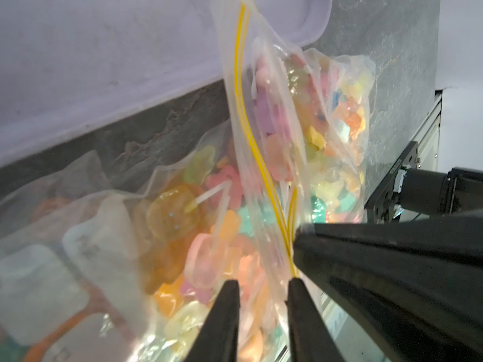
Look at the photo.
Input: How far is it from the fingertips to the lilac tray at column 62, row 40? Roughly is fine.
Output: 11 cm
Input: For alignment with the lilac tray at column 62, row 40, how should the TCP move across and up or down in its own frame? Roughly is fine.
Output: left by 7 cm, then up by 9 cm
